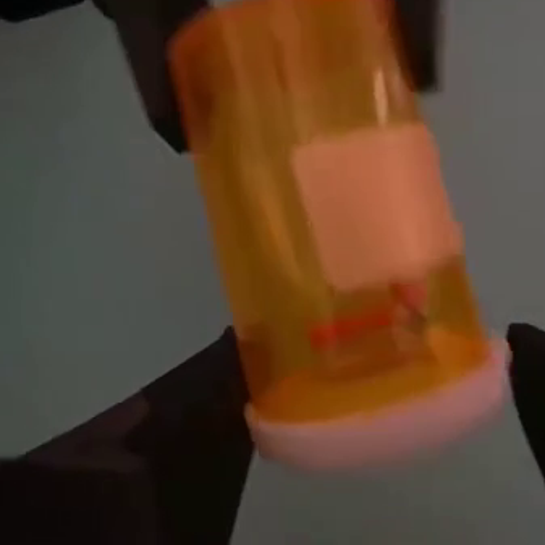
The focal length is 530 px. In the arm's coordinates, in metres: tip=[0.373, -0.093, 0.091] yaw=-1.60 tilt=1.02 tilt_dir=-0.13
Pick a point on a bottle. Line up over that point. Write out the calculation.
Bottle: at (374, 364)
Going straight down, the gripper lands at: (328, 475)
Gap right in the image ≈ -0.009 m (as if seen from straight overhead; perspective puts the point's pixel right of the landing spot)
Gap up in the image ≈ -0.017 m (as if seen from straight overhead; perspective puts the point's pixel above the landing spot)
Image right, in the arm's axes = (cos(yaw), sin(yaw)) = (cos(-1.60), sin(-1.60)) = (-0.029, -1.000)
Image up, in the arm's axes = (-sin(yaw), cos(yaw)) = (1.000, -0.029)
Move = gap right * image right + gap up * image up = -0.009 * (-0.029, -1.000) + (-0.017) * (1.000, -0.029) = (-0.017, 0.009) m
Target = tip + move = (0.373, -0.093) + (-0.017, 0.009) = (0.356, -0.084) m
Length of the move = sqrt((-0.017)^2 + 0.009^2) = 0.019 m
Lined up already (within 0.02 m)? 0.019 < 0.02, so yes
